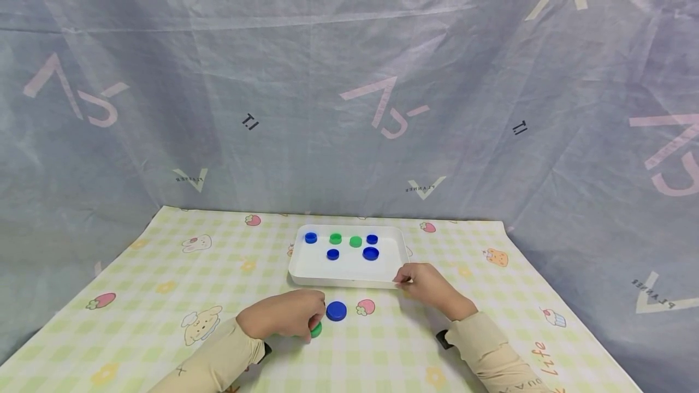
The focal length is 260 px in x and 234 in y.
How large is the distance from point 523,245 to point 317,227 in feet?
1.929

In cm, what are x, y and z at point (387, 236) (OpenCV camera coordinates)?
(10.5, 12.1, 69.3)

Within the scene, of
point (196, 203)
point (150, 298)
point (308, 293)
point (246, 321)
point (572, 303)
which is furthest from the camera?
point (196, 203)

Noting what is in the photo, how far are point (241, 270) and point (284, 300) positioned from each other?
0.768 ft

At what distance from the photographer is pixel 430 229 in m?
0.770

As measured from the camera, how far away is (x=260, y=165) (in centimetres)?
63.1

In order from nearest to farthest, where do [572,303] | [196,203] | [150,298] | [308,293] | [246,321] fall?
1. [246,321]
2. [308,293]
3. [150,298]
4. [572,303]
5. [196,203]

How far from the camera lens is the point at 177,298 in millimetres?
516

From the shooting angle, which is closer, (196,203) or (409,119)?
(409,119)

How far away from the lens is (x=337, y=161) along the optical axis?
0.625 metres

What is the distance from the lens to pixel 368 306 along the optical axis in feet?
1.717

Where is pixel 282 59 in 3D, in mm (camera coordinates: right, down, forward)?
(-122, -281, 479)

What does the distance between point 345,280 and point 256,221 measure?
347mm

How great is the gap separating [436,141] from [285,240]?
1.553ft

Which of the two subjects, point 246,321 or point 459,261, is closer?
point 246,321

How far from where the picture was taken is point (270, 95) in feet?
1.696

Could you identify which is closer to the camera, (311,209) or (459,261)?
(459,261)

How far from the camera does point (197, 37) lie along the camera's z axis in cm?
45.1

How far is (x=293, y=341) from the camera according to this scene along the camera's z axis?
1.475ft

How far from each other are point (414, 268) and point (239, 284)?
0.369 metres

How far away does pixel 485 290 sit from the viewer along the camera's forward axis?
576 mm

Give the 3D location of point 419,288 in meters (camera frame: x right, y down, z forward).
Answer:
(0.126, 0.184, 0.463)

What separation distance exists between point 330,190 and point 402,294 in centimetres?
33.1
